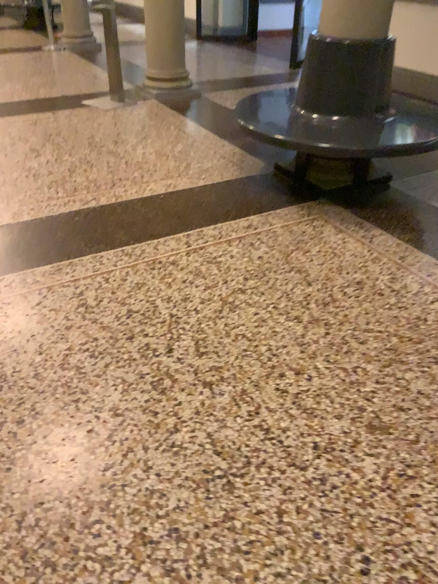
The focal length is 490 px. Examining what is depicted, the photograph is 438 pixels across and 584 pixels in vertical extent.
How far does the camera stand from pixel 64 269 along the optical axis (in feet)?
7.52

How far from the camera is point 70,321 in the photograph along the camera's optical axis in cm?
197

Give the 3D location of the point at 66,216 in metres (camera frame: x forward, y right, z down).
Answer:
(2.72, -0.85, -0.39)

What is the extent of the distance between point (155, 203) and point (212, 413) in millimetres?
1598

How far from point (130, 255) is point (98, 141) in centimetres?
176

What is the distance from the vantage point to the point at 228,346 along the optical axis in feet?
6.11

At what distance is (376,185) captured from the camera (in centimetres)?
310

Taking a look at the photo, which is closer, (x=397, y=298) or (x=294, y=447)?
(x=294, y=447)

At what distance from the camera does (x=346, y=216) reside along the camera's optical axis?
9.12 feet

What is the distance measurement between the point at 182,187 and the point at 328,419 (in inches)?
75.4

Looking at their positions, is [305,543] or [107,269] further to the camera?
[107,269]

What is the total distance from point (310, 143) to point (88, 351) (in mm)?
1610

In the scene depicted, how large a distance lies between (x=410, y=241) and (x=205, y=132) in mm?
2119

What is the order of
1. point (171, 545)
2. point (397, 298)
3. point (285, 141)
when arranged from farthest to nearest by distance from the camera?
1. point (285, 141)
2. point (397, 298)
3. point (171, 545)

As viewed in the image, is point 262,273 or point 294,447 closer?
point 294,447

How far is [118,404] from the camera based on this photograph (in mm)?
1618

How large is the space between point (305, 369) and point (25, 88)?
4459 mm

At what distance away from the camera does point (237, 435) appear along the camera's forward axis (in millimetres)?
1525

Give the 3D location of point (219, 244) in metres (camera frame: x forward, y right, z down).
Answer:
(2.50, 0.00, -0.21)

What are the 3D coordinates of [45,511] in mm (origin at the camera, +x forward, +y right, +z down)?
(1314, -466, 608)

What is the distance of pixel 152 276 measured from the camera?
2.25 metres

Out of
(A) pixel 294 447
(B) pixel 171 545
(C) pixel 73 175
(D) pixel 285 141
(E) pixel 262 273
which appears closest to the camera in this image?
(B) pixel 171 545

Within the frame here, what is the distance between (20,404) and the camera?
5.29ft
